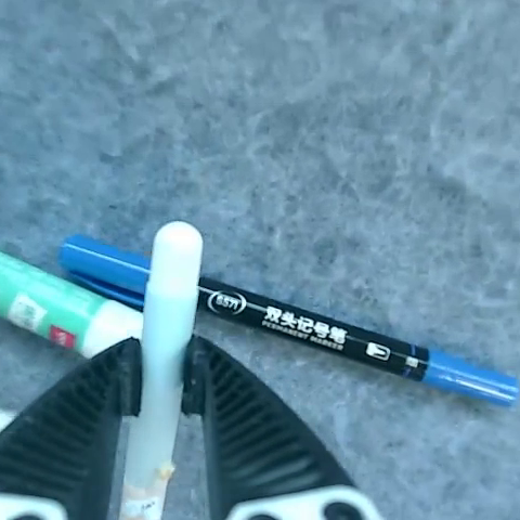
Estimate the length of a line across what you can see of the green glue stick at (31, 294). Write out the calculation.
Real size ≈ 1.9 cm
Opposite edges: (18, 325), (42, 270)
Apparent size = √((42 - 18)² + (325 - 270)²) = 60 px
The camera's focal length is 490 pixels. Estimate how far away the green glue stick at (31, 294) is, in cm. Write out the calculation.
Distance = focal length · real size / apparent size = 490 · 1.9 / 60 = 15.5 cm
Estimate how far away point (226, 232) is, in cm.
15.3
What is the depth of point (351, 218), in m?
0.146
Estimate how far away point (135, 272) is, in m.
0.148
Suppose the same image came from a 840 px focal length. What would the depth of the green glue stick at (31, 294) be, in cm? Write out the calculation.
Distance = focal length · real size / apparent size = 840 · 1.9 / 60 = 26.6 cm
